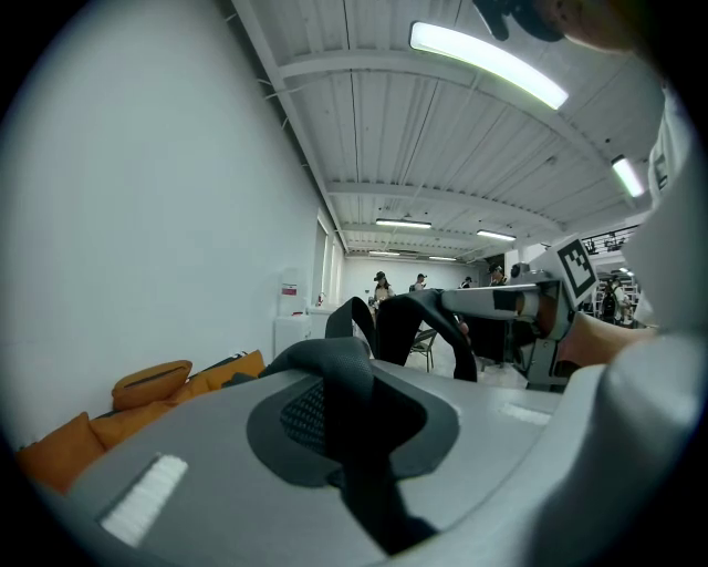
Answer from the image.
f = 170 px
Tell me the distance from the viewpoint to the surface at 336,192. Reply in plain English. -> About 8.5 feet.
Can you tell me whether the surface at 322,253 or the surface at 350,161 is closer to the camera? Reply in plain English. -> The surface at 350,161 is closer.
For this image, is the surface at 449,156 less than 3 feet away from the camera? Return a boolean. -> false
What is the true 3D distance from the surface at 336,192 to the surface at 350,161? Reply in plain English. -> 2.0 feet or so.
